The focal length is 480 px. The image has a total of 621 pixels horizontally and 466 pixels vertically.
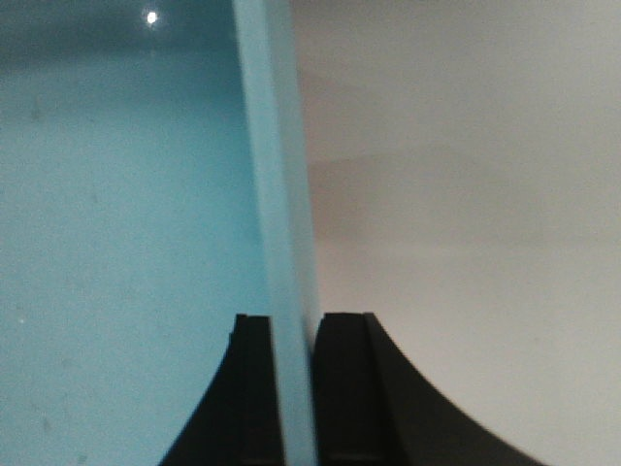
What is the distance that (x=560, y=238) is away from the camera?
23.4cm

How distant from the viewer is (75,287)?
0.598ft

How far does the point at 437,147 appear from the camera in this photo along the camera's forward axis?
0.773 feet

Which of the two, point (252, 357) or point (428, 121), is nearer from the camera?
point (252, 357)

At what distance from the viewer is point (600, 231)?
0.230 meters

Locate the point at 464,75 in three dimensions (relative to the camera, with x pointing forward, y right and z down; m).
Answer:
(0.230, 0.074, -0.068)

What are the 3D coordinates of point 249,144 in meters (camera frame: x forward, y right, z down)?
(0.180, -0.022, -0.027)

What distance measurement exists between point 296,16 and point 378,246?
120 millimetres

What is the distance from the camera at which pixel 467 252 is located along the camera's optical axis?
0.241 m

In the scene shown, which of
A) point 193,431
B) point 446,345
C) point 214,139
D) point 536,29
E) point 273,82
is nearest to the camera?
point 193,431

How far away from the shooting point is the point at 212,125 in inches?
6.99

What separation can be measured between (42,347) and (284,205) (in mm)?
143

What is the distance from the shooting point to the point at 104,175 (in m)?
0.181

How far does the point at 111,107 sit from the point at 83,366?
0.321ft

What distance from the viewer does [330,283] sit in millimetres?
247

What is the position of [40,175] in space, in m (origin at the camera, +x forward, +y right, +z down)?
(0.183, -0.102, -0.016)

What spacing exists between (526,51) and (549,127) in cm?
3.7

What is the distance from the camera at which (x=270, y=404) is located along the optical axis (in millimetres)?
79

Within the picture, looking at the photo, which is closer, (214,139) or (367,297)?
(214,139)

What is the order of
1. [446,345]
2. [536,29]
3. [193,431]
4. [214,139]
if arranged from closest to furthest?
[193,431] → [214,139] → [536,29] → [446,345]

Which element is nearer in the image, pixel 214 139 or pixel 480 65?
pixel 214 139

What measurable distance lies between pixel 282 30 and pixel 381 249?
11.6cm

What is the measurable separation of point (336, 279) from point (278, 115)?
0.527ft
